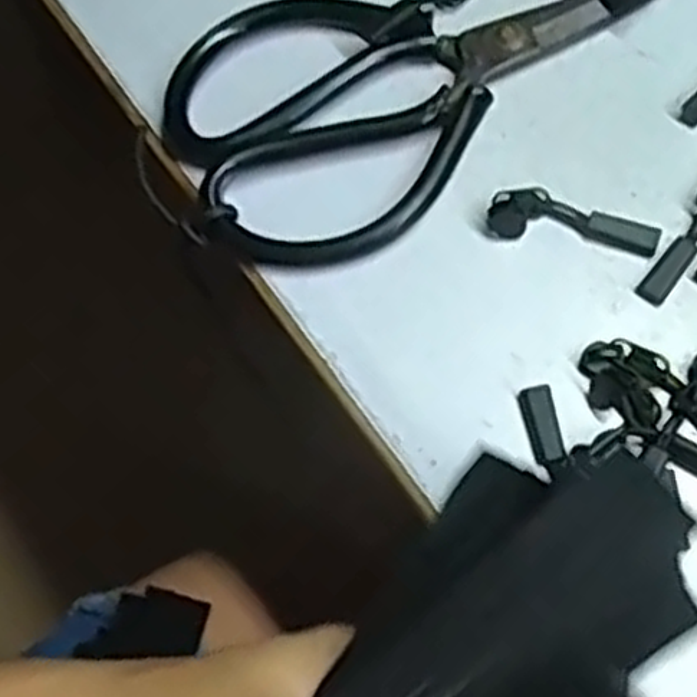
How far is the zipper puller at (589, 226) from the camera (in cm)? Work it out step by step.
Endpoints: (486, 209), (662, 232)
Real size ≈ 5.8 cm
Size in the image = √((662 − 486)² + (232 − 209)²) = 177 px
Focal length ≈ 1040 px
Depth = focal length × real size ÷ size in the image = 1040 × 5.8 ÷ 177 = 34.1 cm
